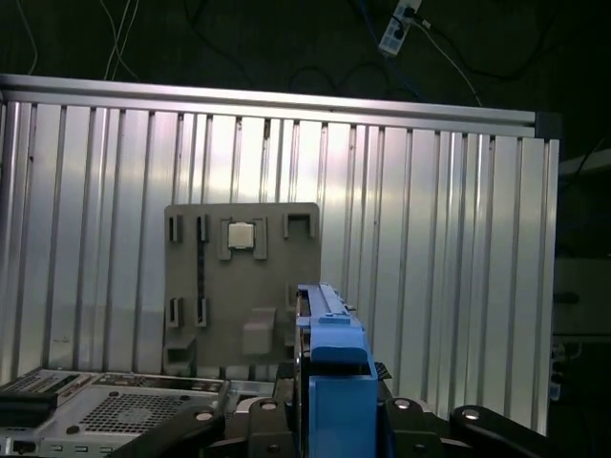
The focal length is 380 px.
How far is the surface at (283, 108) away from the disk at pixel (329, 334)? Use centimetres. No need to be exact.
roughly 45 cm
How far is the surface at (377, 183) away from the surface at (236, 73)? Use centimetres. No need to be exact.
roughly 103 cm
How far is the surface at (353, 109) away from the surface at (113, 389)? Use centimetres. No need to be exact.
roughly 47 cm
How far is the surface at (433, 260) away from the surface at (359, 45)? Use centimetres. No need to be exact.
roughly 112 cm
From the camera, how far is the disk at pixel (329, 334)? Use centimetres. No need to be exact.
It's roughly 13 cm from the lens.
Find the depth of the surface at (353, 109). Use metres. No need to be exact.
0.53 m or so.
